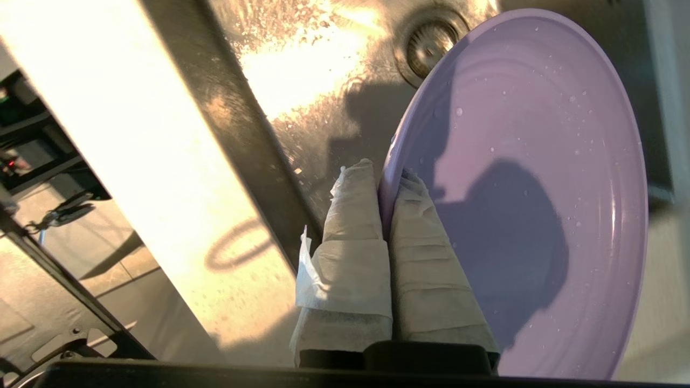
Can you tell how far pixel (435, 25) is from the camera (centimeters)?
Its depth is about 49.7 cm.
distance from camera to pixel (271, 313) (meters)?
It's about 0.313 m away.
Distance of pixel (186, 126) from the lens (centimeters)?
The camera is 27.5 cm from pixel (186, 126).
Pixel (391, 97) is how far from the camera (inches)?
Around 20.4 in.
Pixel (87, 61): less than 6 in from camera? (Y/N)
N.
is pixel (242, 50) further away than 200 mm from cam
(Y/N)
Y.
